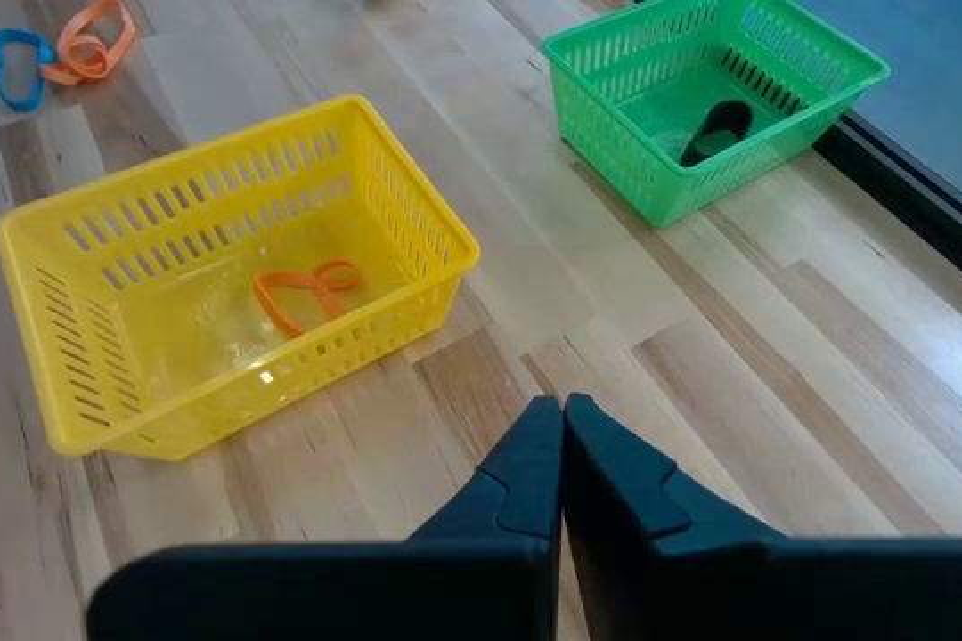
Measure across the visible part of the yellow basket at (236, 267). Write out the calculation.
Real span ≈ 15.3 cm
Edge pixels: (27, 359), (452, 209)
Span in pixels = √((452 - 27)² + (359 - 209)²) = 451 px
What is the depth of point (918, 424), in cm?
25.8
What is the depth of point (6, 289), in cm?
26.5
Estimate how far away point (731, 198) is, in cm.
32.3
